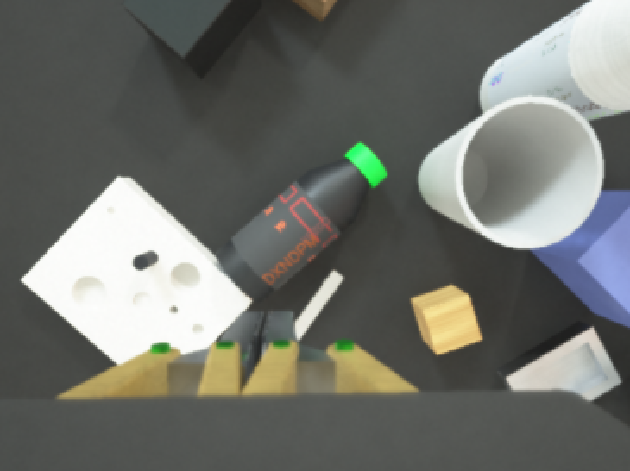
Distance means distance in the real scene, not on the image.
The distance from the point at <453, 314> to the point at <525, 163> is 11 centimetres.
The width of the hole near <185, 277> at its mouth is 2 centimetres.
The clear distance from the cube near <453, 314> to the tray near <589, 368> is 5 centimetres.
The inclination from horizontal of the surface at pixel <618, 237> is 0°.
